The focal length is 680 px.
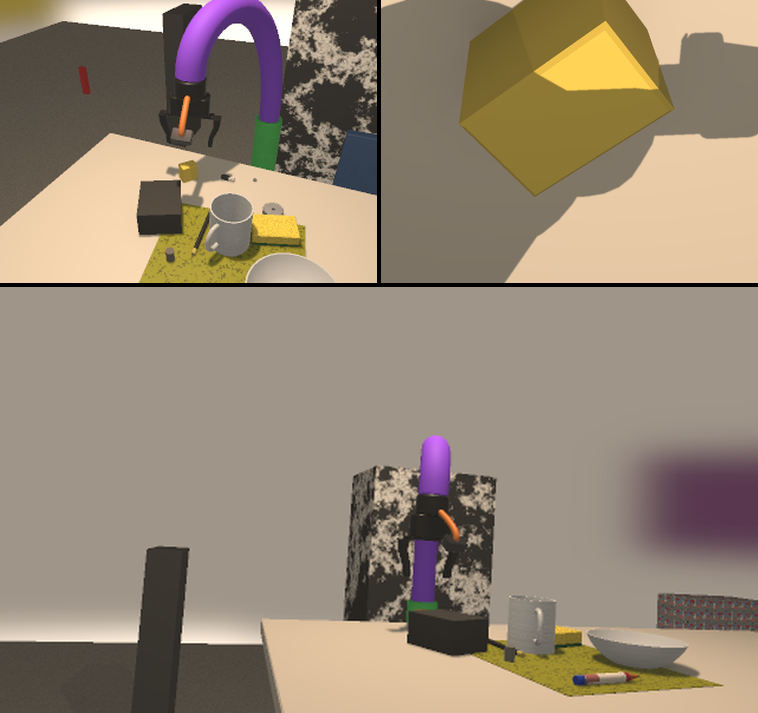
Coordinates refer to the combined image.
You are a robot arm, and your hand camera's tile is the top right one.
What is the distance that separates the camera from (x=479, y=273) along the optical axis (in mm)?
257

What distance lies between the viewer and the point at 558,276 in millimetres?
261

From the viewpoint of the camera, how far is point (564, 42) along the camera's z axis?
158mm

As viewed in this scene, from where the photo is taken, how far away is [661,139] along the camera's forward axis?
0.227 meters

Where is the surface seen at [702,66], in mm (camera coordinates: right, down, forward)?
(41, -23, 212)

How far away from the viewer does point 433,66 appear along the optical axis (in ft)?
0.677

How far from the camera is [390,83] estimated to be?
0.209 metres

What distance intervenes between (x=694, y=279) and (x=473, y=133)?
0.450 feet

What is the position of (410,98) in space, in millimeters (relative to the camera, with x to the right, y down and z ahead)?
(-50, -13, 212)

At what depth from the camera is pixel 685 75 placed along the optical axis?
0.700ft

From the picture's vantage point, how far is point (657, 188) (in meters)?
0.239
